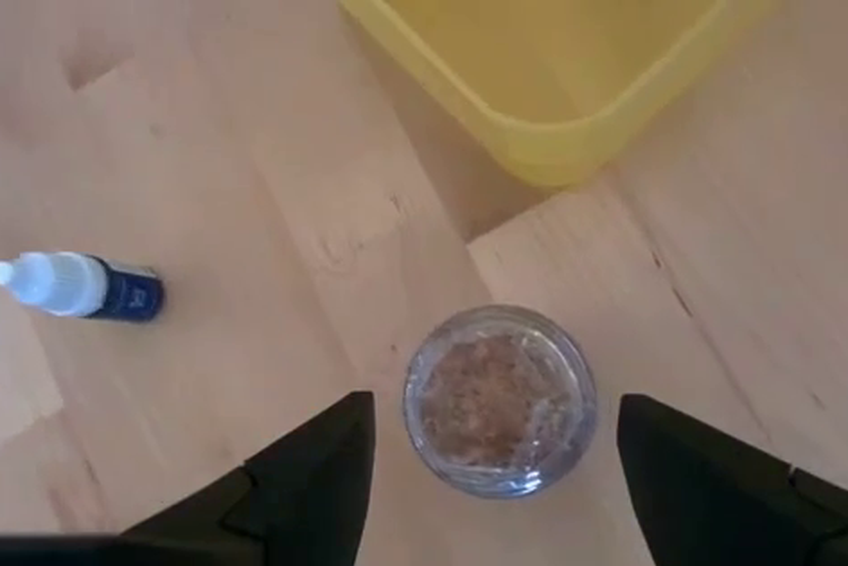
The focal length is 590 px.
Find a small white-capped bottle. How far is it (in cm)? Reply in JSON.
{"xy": [69, 284], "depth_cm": 15.5}
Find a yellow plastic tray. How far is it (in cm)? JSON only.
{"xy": [552, 72], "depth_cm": 17.1}
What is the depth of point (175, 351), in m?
0.187
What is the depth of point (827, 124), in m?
0.157
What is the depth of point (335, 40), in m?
0.185
